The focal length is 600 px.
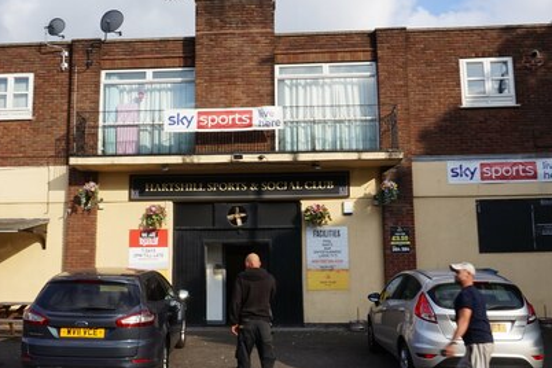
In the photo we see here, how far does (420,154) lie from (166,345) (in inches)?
330

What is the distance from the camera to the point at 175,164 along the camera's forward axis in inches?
521

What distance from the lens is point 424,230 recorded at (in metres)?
14.0

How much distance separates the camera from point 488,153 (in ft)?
46.8

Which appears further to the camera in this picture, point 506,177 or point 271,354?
point 506,177

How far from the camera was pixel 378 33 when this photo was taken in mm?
14589

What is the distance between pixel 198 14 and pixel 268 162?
13.7ft

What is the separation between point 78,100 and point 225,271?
17.9ft

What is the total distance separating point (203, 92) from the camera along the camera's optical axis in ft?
46.4

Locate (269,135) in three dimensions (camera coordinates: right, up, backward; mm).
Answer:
(-154, 1125, -13889)

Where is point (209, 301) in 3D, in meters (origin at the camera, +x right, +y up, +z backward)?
(-1.57, -2.76, -13.88)

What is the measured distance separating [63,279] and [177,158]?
5.93 meters

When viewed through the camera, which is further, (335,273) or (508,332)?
(335,273)

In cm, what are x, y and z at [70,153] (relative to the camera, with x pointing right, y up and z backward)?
(-489, 74, -1391)

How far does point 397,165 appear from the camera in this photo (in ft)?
46.0

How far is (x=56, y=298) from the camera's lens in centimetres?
726

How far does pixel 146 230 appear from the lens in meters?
13.9

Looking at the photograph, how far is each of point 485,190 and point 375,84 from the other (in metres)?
3.51

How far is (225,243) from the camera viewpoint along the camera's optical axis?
14075 millimetres

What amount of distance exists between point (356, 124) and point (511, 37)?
14.0 feet

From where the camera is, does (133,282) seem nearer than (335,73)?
Yes
